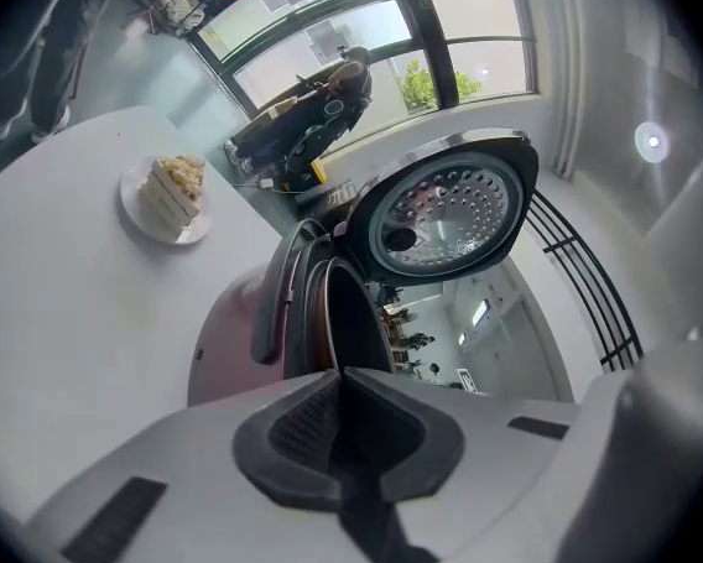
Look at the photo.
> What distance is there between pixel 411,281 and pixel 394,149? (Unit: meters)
2.680 meters
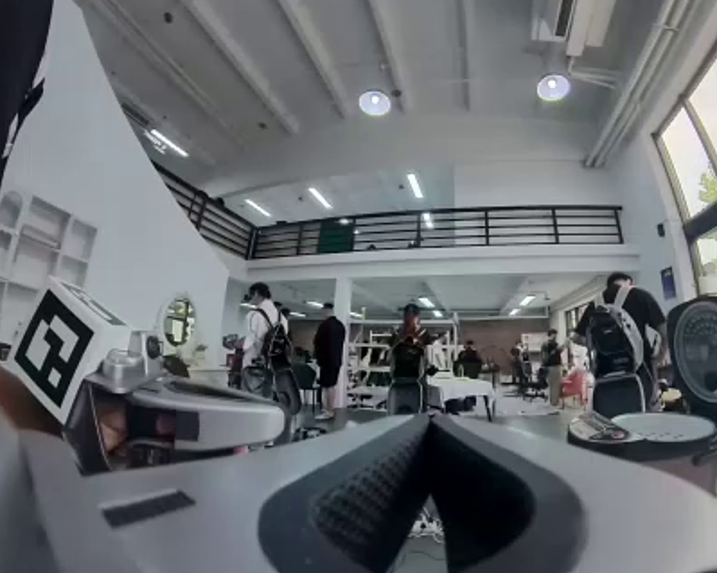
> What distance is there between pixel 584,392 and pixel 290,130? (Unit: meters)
8.951 meters
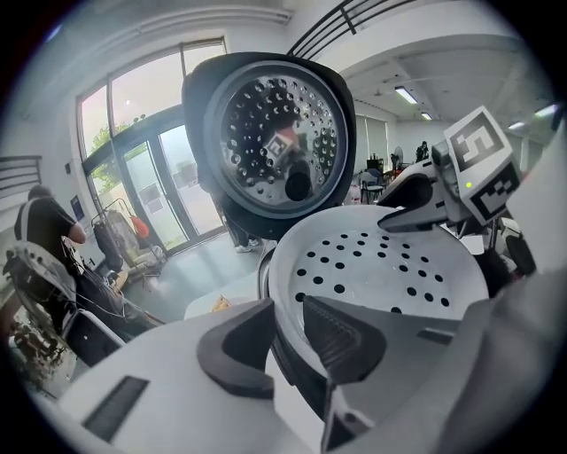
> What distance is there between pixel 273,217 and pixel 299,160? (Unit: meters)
0.092 meters
